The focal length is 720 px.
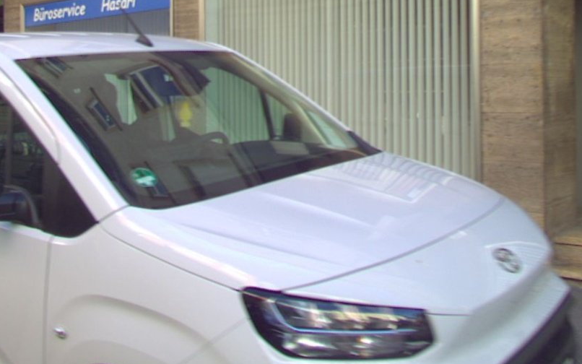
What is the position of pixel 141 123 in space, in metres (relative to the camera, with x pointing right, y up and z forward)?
(-0.52, 0.20, 2.48)

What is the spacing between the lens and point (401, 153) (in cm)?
307

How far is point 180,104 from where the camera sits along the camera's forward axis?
9.82 feet

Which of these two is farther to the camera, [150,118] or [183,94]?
[183,94]

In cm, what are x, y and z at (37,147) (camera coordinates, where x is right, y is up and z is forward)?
(-132, 18, 367)

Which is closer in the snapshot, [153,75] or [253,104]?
[153,75]

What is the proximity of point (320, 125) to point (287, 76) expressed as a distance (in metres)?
0.39

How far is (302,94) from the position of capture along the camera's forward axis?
11.2 ft

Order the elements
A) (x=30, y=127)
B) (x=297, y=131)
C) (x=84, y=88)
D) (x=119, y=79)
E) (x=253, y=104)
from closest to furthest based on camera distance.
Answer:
1. (x=84, y=88)
2. (x=119, y=79)
3. (x=253, y=104)
4. (x=297, y=131)
5. (x=30, y=127)

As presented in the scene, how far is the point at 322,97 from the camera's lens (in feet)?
11.5

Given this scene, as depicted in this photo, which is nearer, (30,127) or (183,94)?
(183,94)

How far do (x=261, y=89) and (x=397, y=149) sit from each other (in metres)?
0.66

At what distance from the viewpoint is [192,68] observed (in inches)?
119

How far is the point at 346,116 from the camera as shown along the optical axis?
3.46 m

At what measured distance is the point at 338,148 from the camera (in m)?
3.01

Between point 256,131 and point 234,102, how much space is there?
0.60ft

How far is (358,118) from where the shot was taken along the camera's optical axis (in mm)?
3445

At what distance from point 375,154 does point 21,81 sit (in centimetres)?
145

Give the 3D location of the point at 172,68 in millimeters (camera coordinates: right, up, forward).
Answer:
(-474, 441, 2794)

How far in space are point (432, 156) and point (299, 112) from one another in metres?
0.63

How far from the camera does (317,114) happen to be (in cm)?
321

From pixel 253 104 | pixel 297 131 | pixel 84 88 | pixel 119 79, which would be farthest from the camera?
pixel 297 131

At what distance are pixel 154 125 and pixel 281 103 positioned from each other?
0.89 metres
